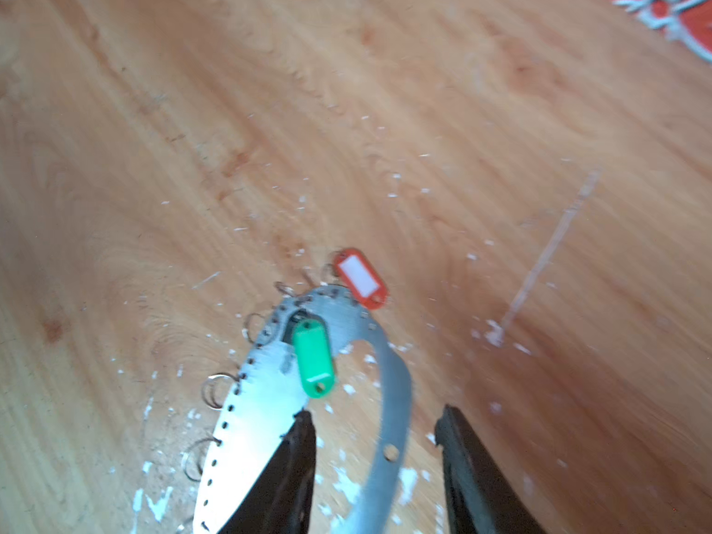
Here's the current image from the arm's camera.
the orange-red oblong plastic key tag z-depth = 24.0 centimetres
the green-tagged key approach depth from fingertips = 10.7 centimetres
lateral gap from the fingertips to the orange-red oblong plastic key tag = 2.5 centimetres left
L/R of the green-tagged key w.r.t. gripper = left
